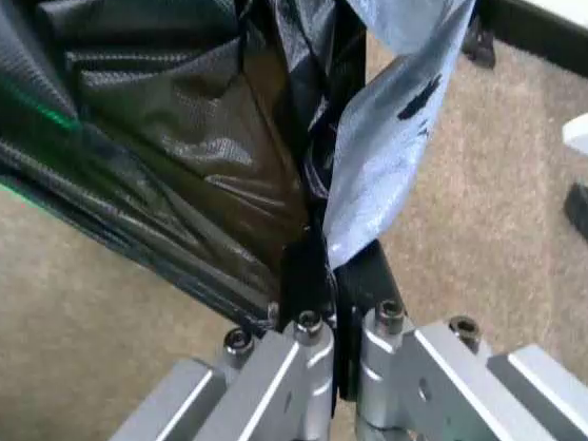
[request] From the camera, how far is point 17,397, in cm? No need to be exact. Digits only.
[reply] 29
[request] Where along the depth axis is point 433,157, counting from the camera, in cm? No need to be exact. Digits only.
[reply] 44
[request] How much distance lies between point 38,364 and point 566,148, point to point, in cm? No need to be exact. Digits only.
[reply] 66
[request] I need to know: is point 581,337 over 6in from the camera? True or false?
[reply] true
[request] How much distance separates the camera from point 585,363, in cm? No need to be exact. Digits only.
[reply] 38
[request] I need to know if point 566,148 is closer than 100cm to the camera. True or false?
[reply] true
